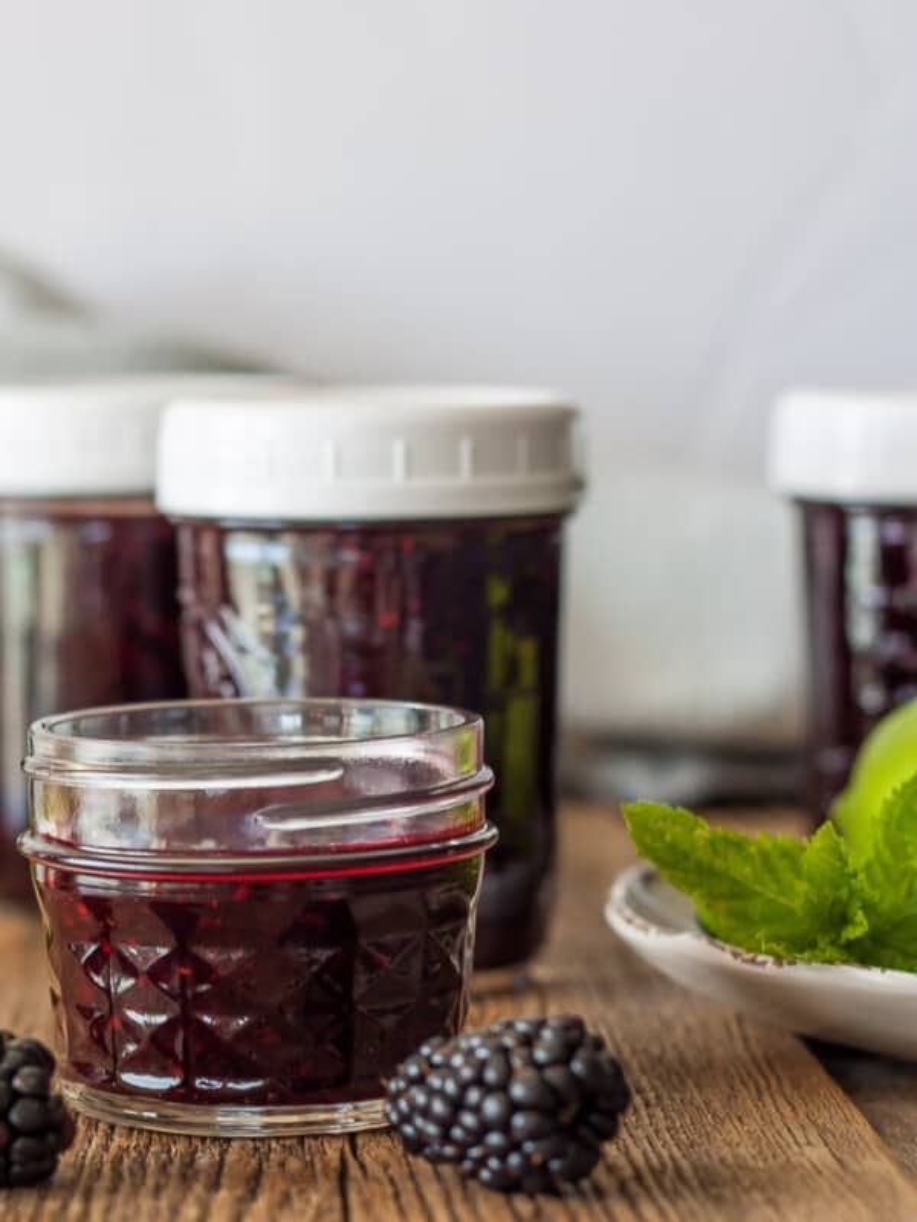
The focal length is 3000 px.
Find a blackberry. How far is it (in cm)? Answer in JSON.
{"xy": [511, 1103], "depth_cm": 40.8}
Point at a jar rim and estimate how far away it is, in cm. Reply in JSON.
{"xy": [254, 779], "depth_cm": 43.7}
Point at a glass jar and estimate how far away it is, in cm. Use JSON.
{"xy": [392, 576], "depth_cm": 51.8}
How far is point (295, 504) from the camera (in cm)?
51.8
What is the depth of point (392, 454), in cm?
51.5
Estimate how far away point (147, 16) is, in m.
0.628
